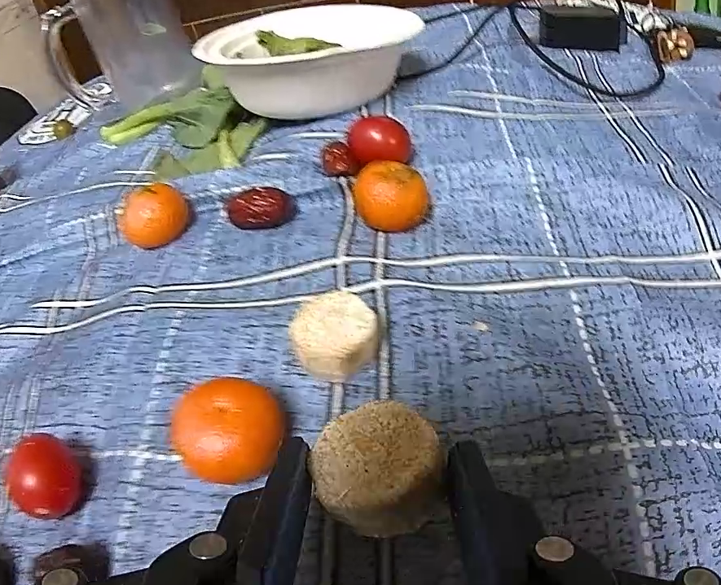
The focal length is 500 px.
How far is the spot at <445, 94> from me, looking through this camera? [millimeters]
307 mm
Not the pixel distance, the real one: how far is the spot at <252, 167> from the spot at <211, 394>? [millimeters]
170 mm
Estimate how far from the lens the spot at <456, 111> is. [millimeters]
288 mm
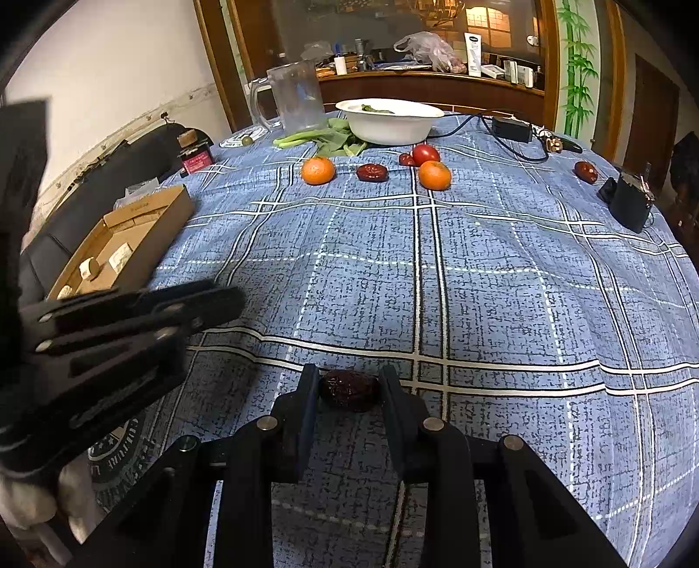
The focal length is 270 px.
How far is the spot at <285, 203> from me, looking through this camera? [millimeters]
262 mm
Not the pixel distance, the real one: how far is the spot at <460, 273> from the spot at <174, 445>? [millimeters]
178 mm
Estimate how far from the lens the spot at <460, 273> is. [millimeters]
169 mm
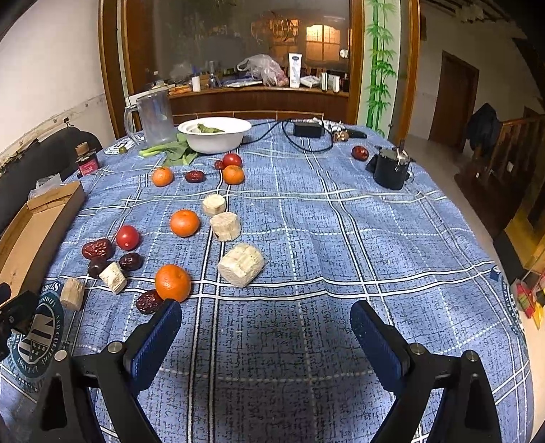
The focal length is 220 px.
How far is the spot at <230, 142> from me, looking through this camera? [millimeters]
408 mm
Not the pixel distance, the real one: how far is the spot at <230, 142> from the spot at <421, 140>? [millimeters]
4451 mm
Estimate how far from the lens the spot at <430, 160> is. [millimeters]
2588 mm
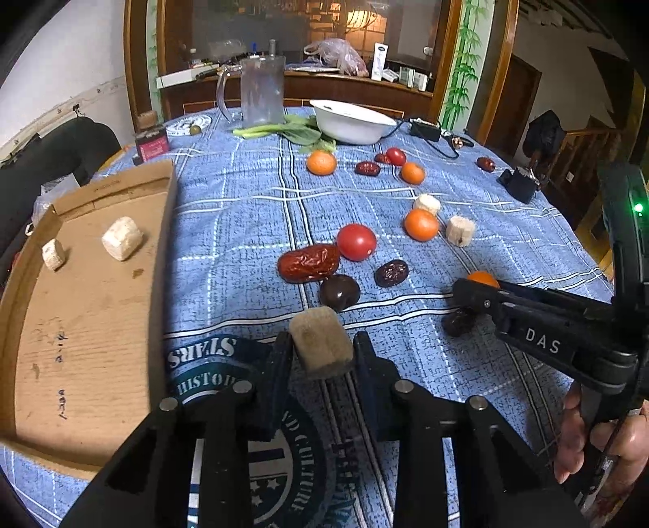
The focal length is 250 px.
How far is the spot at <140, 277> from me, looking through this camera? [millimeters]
165 mm
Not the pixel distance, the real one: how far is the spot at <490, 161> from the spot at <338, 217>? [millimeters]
416 mm
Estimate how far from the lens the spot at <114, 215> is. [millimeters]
210 mm
